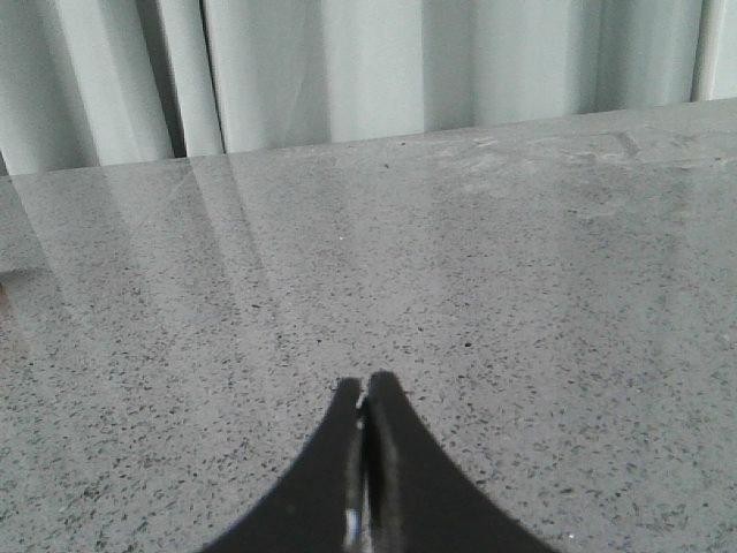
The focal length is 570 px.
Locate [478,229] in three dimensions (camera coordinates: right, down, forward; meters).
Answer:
(0.079, -0.023, 0.392)

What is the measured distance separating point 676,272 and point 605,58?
42.5 cm

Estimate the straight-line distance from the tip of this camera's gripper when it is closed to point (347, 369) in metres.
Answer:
0.150

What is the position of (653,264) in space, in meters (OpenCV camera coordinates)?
(0.163, 0.001, 0.323)

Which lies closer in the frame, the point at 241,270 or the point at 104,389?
the point at 104,389

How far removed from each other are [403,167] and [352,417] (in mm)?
460

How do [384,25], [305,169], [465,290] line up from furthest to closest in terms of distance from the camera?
[384,25] → [305,169] → [465,290]

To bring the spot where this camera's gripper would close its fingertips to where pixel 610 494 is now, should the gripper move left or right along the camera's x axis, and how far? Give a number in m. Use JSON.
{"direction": "right", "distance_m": 0.078}

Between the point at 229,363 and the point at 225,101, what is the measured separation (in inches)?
16.72

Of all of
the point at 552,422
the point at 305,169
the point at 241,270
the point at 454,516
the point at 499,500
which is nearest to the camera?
the point at 454,516

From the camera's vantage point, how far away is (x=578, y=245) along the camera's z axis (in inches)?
13.93

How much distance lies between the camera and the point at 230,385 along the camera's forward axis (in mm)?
263

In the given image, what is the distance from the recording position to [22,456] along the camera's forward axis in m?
0.236

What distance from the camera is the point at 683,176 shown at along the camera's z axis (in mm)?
436

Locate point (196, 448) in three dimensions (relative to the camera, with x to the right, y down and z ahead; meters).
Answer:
(-0.067, 0.074, 0.228)

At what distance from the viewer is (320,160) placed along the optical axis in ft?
1.920

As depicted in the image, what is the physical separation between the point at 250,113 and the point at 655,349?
50.2 cm

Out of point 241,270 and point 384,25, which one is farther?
point 384,25

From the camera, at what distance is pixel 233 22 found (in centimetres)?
58.8

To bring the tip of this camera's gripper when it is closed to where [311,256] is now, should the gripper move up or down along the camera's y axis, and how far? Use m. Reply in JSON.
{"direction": "up", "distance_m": 0.037}

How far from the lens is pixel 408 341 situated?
280 mm

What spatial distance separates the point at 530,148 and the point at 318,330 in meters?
0.344

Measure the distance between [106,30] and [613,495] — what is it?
613 millimetres

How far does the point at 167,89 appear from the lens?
640mm

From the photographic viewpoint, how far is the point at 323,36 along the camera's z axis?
2.012 ft

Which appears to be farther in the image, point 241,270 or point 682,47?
point 682,47

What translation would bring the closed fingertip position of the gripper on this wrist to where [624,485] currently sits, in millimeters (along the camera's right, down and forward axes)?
(84, 43, 76)
